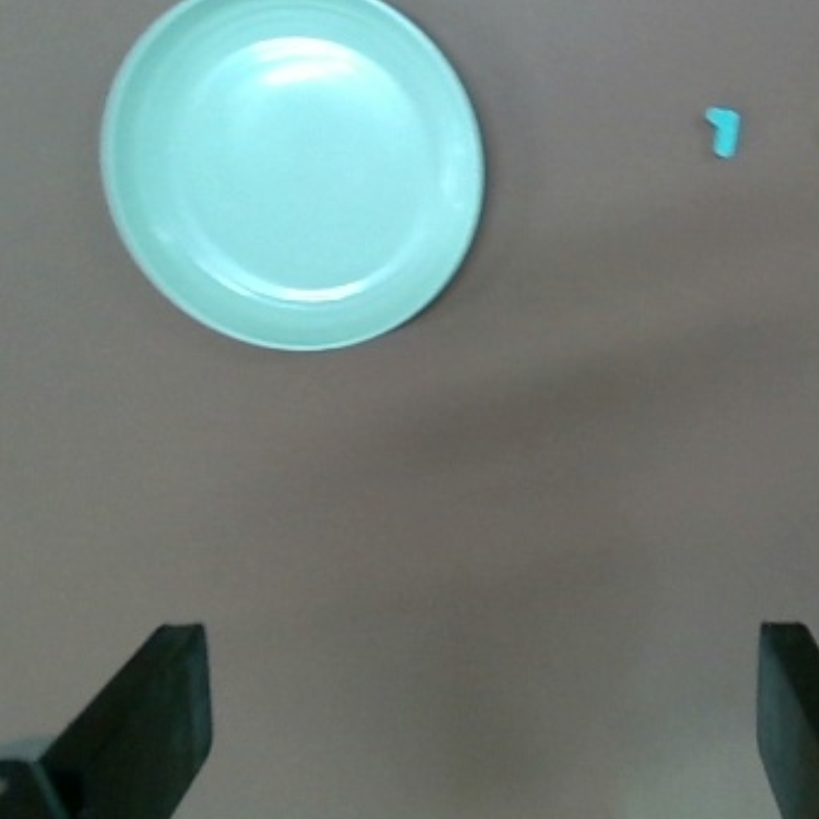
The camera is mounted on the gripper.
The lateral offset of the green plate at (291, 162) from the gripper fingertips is 0.128 m to the left.
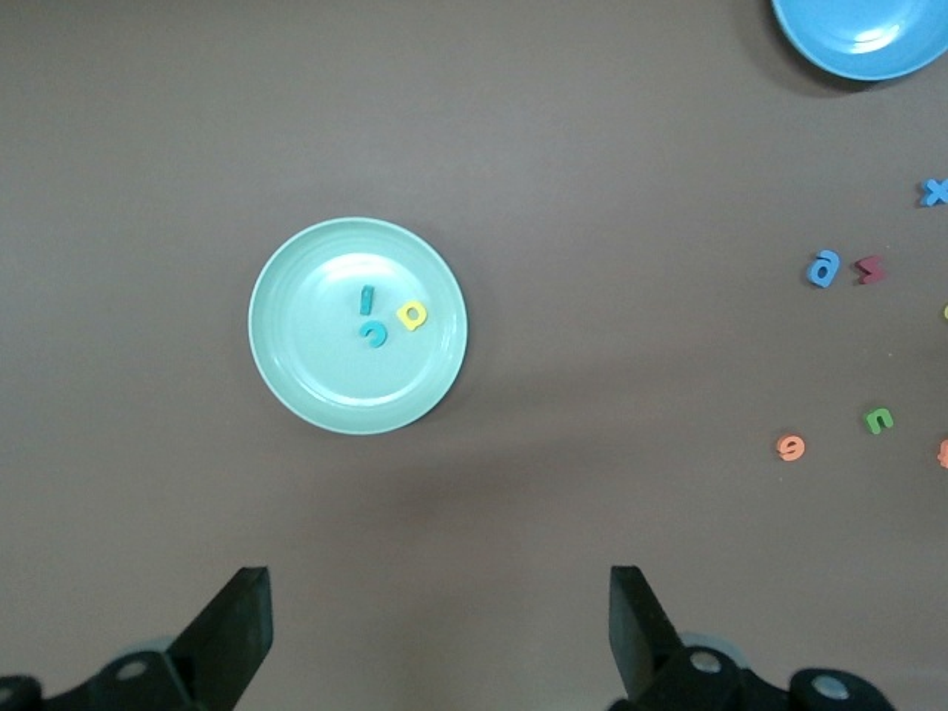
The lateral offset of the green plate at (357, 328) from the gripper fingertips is 0.104 m to the left.
